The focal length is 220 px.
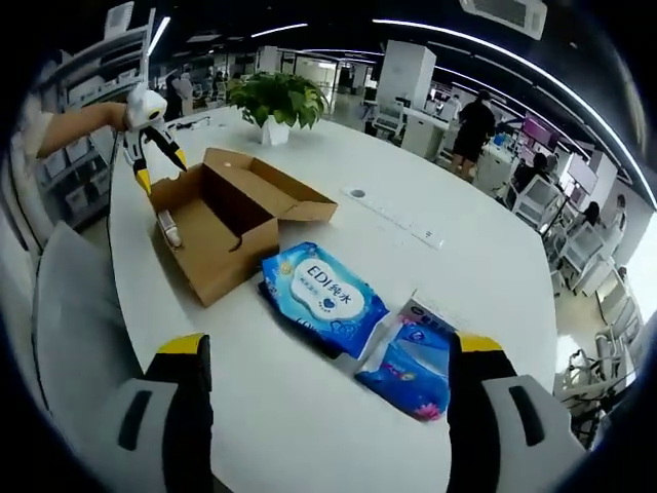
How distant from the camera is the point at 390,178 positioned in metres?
0.673

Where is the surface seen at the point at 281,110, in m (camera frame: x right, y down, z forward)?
(-0.160, -0.446, 0.620)

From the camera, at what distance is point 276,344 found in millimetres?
260

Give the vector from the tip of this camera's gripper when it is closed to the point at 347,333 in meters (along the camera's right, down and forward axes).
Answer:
(0.011, 0.055, 0.120)

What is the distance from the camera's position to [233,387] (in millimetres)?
205

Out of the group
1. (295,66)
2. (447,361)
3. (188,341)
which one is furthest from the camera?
(295,66)

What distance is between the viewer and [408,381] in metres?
0.199

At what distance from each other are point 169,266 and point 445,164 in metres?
3.189

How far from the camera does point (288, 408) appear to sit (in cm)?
20.0

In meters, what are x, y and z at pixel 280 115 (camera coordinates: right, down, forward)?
(-0.162, -0.425, 0.622)

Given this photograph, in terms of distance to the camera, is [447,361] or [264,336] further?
[264,336]

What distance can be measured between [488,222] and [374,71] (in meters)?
5.845

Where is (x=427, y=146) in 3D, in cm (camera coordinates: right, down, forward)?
(137.2, -134.7, 258.7)

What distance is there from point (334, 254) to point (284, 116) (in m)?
0.535

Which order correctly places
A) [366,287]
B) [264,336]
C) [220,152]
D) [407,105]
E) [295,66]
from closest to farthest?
[264,336]
[366,287]
[220,152]
[407,105]
[295,66]

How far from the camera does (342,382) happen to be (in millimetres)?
233

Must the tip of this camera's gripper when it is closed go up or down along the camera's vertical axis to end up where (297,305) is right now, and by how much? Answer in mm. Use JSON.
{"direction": "down", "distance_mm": 26}

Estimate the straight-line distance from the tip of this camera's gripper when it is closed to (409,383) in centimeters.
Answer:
15.1

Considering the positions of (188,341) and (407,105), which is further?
(407,105)

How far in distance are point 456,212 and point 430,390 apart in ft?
1.833

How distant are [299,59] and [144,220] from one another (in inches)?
259.38

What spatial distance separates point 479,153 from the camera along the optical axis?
200.9 cm

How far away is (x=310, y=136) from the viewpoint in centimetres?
89.7

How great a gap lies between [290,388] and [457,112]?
6119 millimetres

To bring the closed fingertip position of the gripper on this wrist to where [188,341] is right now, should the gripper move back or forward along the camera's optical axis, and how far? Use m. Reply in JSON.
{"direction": "back", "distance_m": 0.043}

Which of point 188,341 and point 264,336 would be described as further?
point 264,336

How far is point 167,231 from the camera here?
33.1 centimetres
